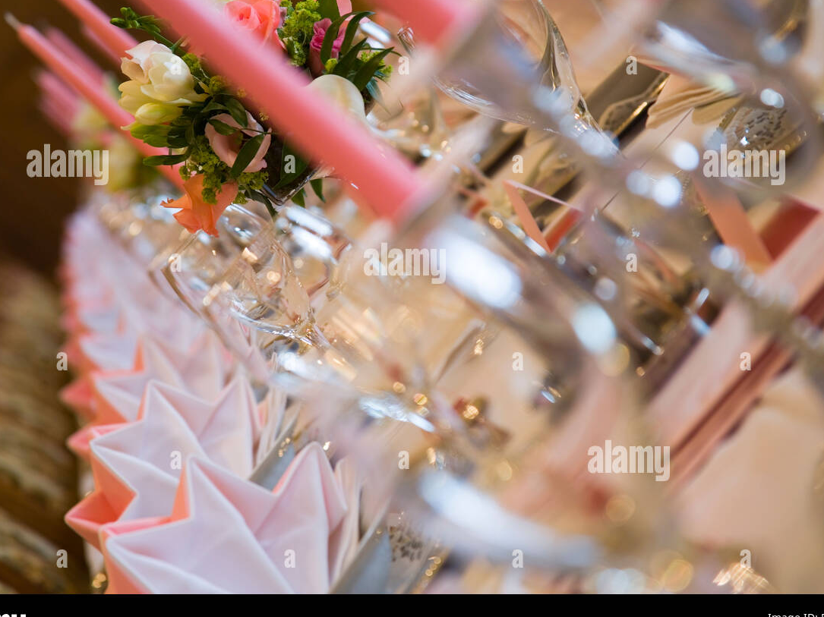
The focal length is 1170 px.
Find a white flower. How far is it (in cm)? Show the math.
Location: (156, 83)
Opposite edges: (142, 42), (168, 119)
Span in the image = √((168 − 142)² + (119 − 42)²) = 81 px
Actual span ≈ 5.8 cm
Distance = focal length × actual span ÷ span in the image = 1170 × 5.8 ÷ 81 = 83.8 cm
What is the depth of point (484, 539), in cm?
47.3
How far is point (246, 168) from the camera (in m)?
0.851
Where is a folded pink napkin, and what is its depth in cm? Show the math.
Location: (238, 533)
Opposite edges: (105, 559), (351, 511)
Span in the image = √((351 − 105)² + (559 − 511)²) = 251 px
Actual span ≈ 16.7 cm
Distance = focal length × actual span ÷ span in the image = 1170 × 16.7 ÷ 251 = 77.8 cm
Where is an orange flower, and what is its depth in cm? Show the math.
Location: (200, 207)
Opposite edges: (175, 215), (236, 194)
Span in the image = √((236 − 175)² + (215 − 194)²) = 65 px
Actual span ≈ 4.9 cm
Distance = focal length × actual span ÷ span in the image = 1170 × 4.9 ÷ 65 = 88.2 cm
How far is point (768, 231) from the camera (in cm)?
70.2
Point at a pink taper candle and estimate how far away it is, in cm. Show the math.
Location: (86, 88)
Opposite edges: (5, 15), (181, 179)
Span in the image = √((181 − 5)² + (179 − 15)²) = 241 px
Actual span ≈ 21.6 cm
Distance = focal length × actual span ÷ span in the image = 1170 × 21.6 ÷ 241 = 104.9 cm
